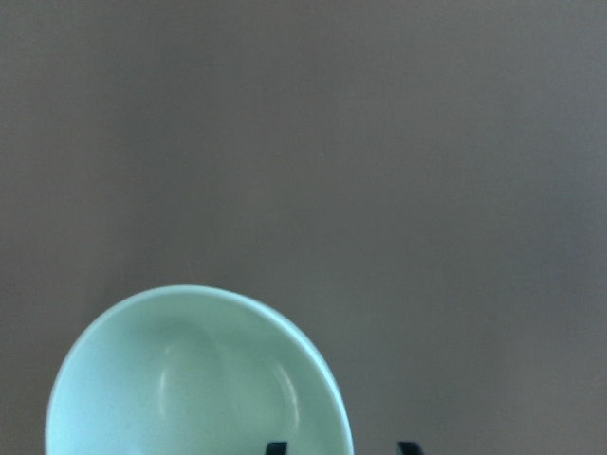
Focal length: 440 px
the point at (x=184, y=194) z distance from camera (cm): 25.3
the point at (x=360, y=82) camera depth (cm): 23.3
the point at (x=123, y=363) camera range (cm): 22.1
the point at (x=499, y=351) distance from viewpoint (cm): 21.5
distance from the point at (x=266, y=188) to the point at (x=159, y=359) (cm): 10.7
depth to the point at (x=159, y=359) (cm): 22.8
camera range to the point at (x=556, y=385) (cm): 20.9
